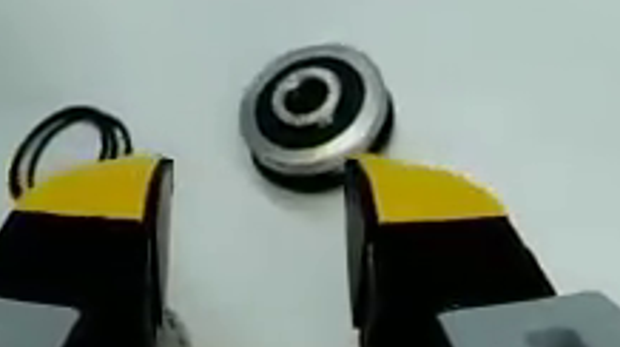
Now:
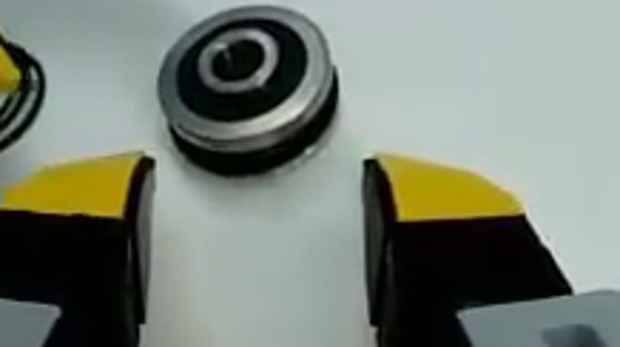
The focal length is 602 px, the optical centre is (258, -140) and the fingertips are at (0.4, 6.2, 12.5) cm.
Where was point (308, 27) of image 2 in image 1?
[361, 59]
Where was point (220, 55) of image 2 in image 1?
[290, 93]
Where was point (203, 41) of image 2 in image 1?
[273, 82]
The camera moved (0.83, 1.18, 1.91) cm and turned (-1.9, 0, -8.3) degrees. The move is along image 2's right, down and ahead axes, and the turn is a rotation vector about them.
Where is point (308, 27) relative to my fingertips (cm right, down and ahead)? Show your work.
Match in image 1: (361, 59)
Lens distortion: too large to triangulate
Depth ≈ 14.0 cm
Right of the camera = (x − centre x) × depth ÷ focal length = (308 − 258) × 14.0 ÷ 602 = 1.2 cm
Down from the camera = (y − centre y) × depth ÷ focal length = (27 − (-140)) × 14.0 ÷ 602 = 3.9 cm
Offset = (right, down, depth) − fingertips = (1.2, 3.9, 14.0) − (0.4, 6.2, 12.5) = (0.8, -2.3, 1.5) cm
Between the fingers? no
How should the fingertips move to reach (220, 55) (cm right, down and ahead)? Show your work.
Match in image 1: (290, 93)
Lens distortion: large, but it has little effect on this depth
Without the rotation = (290, 93) rotated by (1.9, 0, 8.3) degrees = (257, 73)
Shift in x = 257 − 220 = 37 px
Pixels from centre = 257 − 258 = -1 px
Depth = (focal length × move right − pixels from centre × move ahead) ÷ shift = (602 × 0.83 − (-1) × 1.91) ÷ 37 = (499.66 − (-1.91)) ÷ 37 = 501.57 ÷ 37 = 13.6 cm
Right of the camera ≈ -0.9 cm
Down from the camera ≈ 4.6 cm
Offset = (right, down, depth) − fingertips = (-0.9, 4.6, 13.6) − (0.4, 6.2, 12.5) = (-1.3, -1.6, 1.1) cm
Between the fingers? maybe
